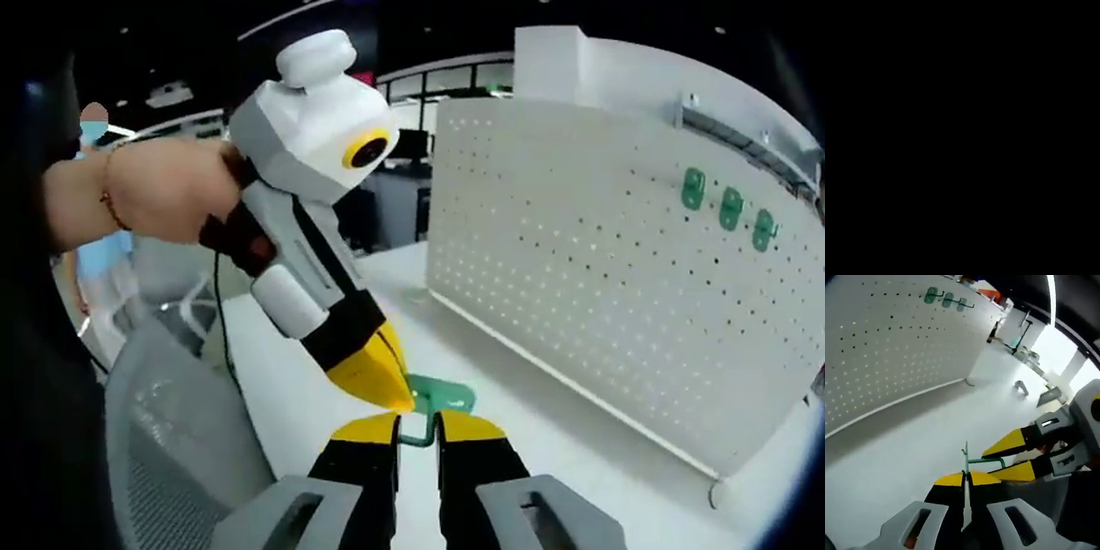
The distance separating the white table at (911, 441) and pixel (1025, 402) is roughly 66.2 cm.
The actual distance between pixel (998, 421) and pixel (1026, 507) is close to 42.7 cm.
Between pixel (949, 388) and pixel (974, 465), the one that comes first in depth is pixel (974, 465).
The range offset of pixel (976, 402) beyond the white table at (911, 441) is 20.0 cm.
